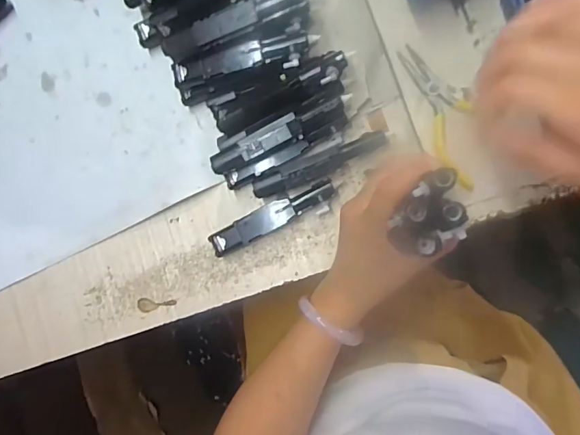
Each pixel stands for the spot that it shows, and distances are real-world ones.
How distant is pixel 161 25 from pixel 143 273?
22.8cm

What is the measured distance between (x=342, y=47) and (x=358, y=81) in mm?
36

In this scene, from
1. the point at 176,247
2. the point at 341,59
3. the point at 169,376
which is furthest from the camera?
the point at 169,376

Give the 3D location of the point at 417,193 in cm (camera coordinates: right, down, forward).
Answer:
(8.1, -1.5, 28.0)

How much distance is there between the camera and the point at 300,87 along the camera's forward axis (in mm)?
362

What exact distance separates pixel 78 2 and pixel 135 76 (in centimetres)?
9.8

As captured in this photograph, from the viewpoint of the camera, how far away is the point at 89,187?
430mm

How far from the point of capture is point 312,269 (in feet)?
1.30

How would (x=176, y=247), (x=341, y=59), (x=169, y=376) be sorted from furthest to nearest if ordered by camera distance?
(x=169, y=376), (x=176, y=247), (x=341, y=59)

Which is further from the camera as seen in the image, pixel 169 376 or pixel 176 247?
pixel 169 376

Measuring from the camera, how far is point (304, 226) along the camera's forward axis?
0.40 metres

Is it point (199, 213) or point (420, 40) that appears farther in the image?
point (199, 213)

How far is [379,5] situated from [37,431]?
860 mm

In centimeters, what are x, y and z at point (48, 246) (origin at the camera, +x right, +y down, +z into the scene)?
(-24.8, 3.0, 43.3)

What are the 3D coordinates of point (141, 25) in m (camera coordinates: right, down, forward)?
(-0.140, -0.181, 0.401)

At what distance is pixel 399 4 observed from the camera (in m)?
0.38

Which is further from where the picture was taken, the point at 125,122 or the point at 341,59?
the point at 125,122

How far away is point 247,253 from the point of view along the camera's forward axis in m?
0.40

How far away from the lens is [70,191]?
43.3 centimetres

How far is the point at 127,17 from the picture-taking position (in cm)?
42.2

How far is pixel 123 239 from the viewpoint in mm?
419

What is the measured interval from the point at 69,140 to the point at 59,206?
0.225ft

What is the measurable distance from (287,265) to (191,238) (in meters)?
0.10
